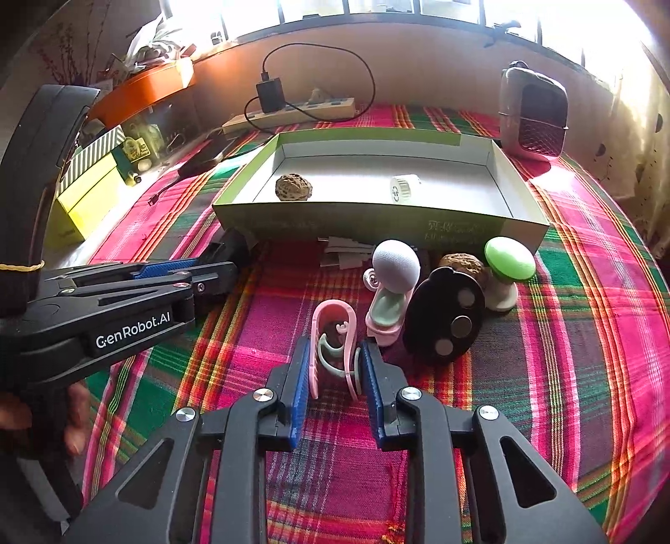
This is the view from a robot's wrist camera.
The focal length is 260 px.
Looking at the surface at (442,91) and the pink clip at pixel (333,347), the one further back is the surface at (442,91).
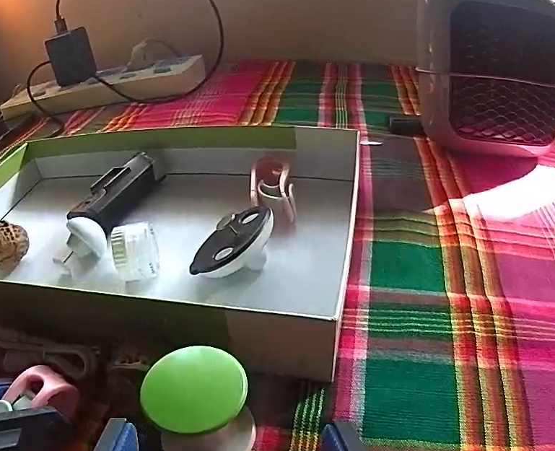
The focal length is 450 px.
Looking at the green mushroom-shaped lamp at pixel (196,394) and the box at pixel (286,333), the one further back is the box.
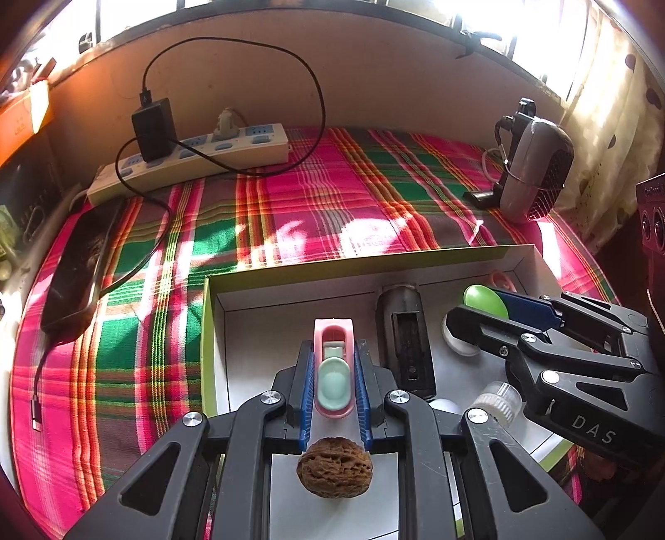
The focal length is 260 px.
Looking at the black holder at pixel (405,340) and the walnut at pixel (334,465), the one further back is the black holder.
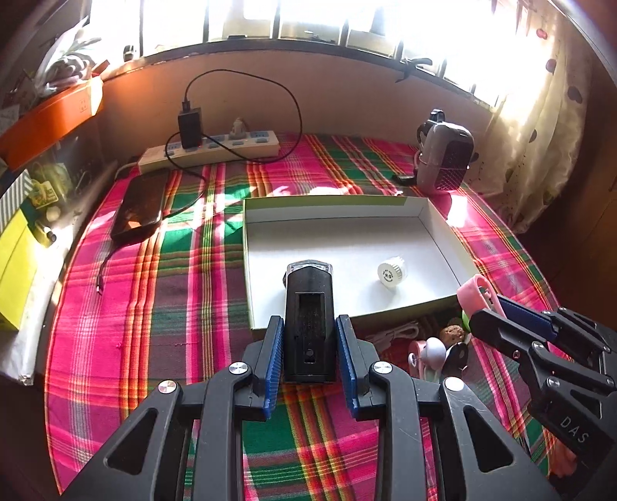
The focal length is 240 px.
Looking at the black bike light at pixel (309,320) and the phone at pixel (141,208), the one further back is the phone.
